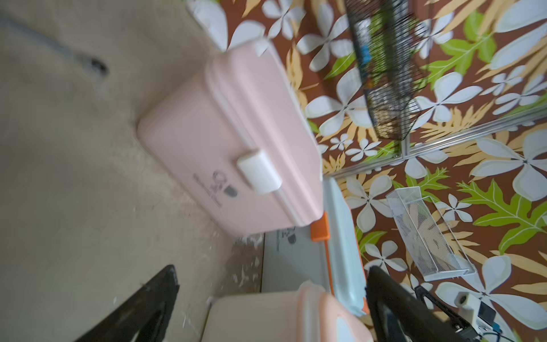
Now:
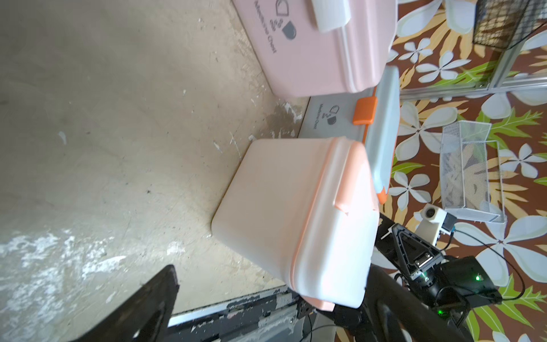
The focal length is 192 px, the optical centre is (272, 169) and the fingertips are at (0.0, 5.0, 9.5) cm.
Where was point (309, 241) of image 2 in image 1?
out of view
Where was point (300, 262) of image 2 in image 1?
out of view
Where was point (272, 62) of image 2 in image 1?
[220, 213]
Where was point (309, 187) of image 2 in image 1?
out of view
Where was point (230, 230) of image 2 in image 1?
out of view
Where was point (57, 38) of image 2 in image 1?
out of view
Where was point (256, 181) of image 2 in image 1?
out of view
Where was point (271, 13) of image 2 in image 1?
[210, 181]
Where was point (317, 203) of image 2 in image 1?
out of view
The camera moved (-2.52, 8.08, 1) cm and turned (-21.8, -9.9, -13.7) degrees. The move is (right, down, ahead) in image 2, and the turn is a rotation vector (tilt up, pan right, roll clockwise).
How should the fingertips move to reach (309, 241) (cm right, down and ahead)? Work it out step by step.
Match in image 1: out of view, so can't triangulate
Depth ≈ 17.2 cm
Right of the camera ≈ 3.4 cm
Down from the camera ≈ 6.1 cm
From the fingertips = (right, down, depth) − fingertips = (3.4, 6.1, 17.2) − (0.0, 5.0, 9.5) = (3.4, 1.1, 7.7) cm
Between the fingers? no
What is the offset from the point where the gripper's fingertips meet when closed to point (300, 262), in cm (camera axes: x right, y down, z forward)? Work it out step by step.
Match in image 1: out of view, so can't triangulate
Depth ≈ 16.7 cm
Right of the camera ≈ 2.5 cm
Down from the camera ≈ 7.6 cm
From the fingertips = (right, down, depth) − fingertips = (2.5, 7.6, 16.7) − (0.0, 5.0, 9.5) = (2.5, 2.6, 7.2) cm
Between the fingers? no
